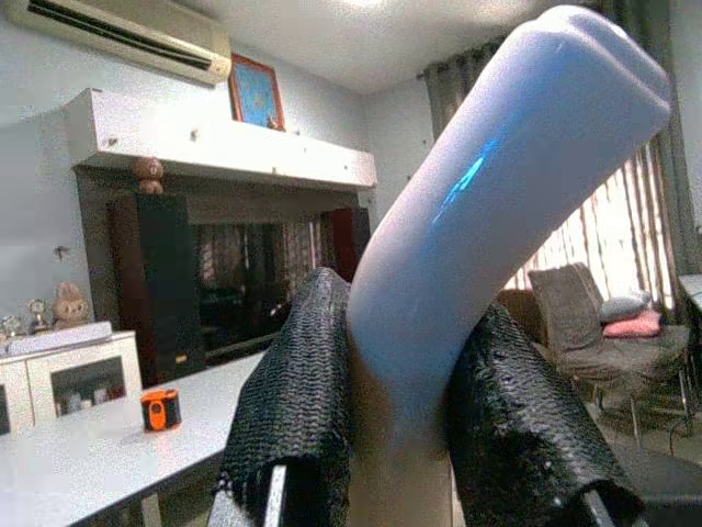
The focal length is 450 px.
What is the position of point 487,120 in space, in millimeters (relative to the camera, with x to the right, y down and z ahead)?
(20, -21, 66)

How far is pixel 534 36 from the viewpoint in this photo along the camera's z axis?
0.066 metres

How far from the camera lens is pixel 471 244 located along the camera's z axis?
6.6cm

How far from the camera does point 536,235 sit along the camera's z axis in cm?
6.9

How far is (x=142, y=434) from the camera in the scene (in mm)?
973

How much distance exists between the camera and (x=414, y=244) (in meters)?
0.068

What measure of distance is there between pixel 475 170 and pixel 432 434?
4.4cm

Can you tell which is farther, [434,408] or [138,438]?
[138,438]

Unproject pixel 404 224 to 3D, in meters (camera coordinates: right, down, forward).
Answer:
(0.008, -0.006, 0.070)

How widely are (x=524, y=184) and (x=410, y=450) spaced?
48 mm

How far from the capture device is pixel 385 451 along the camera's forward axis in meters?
0.078

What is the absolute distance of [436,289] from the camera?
0.067 m

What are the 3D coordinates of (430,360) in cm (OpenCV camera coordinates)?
(1.2, 1.6, 7.0)

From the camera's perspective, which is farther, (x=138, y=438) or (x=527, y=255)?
(x=138, y=438)

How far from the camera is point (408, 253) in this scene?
68mm

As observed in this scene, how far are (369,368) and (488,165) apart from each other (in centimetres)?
3.7

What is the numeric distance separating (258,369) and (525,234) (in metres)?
0.047

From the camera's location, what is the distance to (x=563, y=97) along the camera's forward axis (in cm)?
6.3

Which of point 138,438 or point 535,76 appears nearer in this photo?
point 535,76

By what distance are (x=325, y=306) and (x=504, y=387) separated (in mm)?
34
